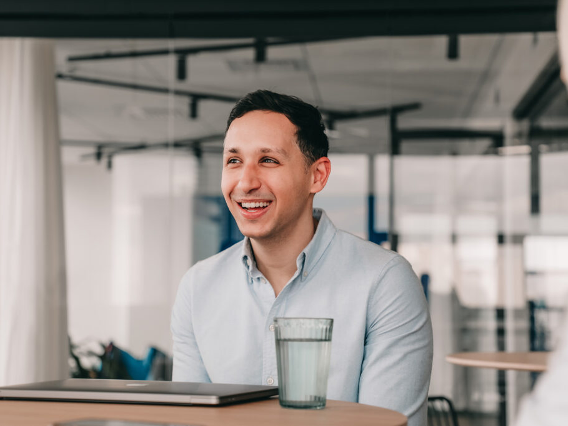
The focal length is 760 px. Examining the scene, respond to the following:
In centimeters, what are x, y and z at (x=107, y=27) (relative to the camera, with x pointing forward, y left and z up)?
(449, 104, 109)

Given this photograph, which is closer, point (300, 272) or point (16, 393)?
point (16, 393)

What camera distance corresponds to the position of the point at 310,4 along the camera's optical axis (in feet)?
14.4

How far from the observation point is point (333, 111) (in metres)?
4.30

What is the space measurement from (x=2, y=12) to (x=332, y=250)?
11.4ft

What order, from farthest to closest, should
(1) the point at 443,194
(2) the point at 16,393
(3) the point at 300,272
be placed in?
(1) the point at 443,194, (3) the point at 300,272, (2) the point at 16,393

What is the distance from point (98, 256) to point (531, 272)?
2448mm

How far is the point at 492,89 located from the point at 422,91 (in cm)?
38

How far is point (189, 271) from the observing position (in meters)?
1.95

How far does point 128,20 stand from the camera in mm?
4489

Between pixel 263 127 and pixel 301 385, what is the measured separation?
863mm

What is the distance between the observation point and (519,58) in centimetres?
427

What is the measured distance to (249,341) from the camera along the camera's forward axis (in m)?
1.75

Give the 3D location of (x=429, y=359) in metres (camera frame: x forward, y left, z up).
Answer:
(1.68, -0.32, -0.32)

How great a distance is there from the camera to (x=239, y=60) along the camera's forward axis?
14.5ft

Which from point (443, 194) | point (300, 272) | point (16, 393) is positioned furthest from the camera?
point (443, 194)

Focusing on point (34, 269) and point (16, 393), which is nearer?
point (16, 393)

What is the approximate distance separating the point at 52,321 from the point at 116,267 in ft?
1.58

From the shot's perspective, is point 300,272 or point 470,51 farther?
point 470,51

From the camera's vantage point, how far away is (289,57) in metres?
4.39

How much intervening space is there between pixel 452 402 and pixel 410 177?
4.13ft

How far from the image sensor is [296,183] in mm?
1877

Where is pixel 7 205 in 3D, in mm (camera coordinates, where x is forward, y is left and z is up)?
(4476, 1628, 46)
